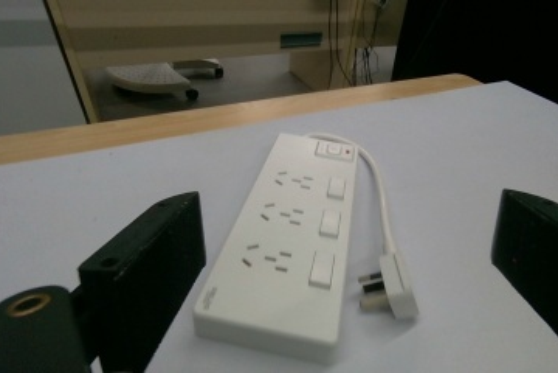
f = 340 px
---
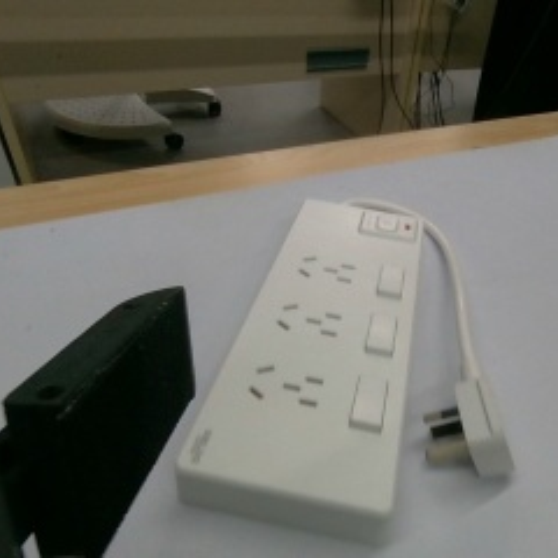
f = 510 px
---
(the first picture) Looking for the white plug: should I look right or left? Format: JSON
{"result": "right"}
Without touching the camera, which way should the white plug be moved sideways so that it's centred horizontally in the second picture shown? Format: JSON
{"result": "left"}
